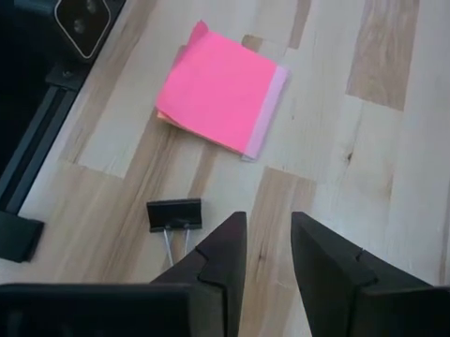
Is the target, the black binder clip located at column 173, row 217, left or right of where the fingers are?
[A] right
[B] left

B

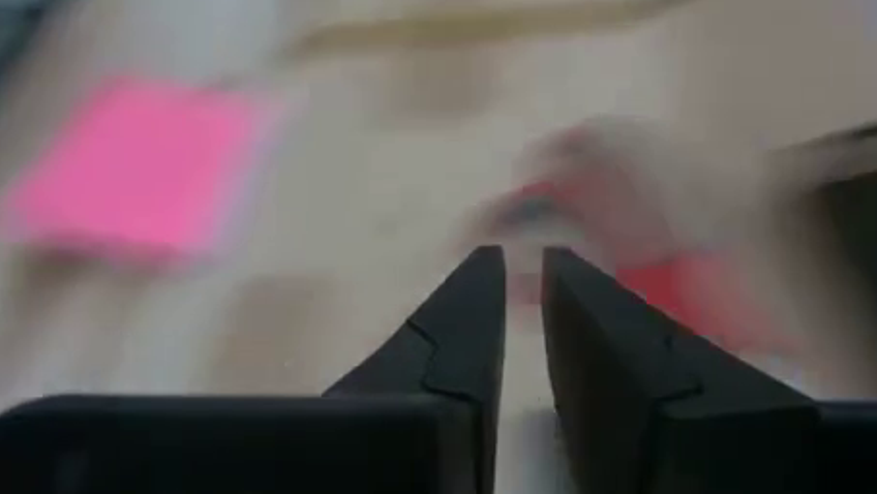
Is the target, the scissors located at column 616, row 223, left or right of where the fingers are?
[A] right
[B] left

A

